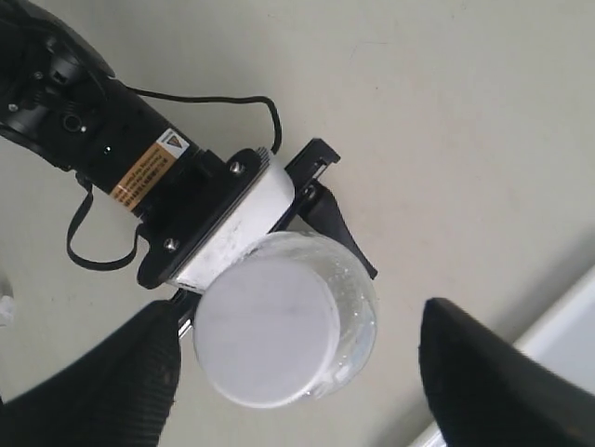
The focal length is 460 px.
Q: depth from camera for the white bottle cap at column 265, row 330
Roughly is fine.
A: 12 centimeters.
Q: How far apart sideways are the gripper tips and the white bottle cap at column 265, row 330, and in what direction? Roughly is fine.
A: 1 centimeter to the left.
